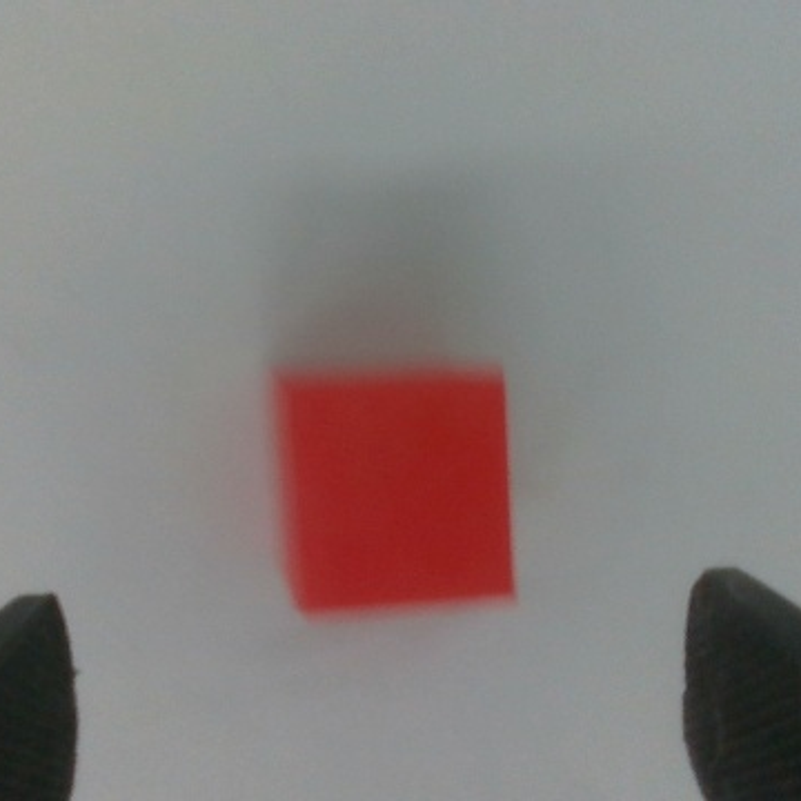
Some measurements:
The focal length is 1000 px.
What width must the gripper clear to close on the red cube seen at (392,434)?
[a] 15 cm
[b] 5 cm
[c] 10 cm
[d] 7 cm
b
